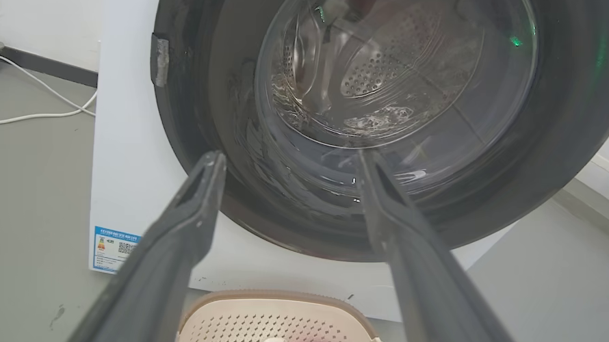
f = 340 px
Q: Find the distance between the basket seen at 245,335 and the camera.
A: about 55.8 cm
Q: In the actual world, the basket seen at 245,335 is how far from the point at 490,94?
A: about 50.6 cm
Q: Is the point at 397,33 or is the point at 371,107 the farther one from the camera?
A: the point at 371,107
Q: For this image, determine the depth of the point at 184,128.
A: about 35.4 cm
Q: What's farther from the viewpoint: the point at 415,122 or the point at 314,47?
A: the point at 415,122
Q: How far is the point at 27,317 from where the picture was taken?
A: about 50.5 cm
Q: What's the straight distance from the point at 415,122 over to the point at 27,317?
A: about 64.6 cm
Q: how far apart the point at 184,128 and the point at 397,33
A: about 26.4 cm
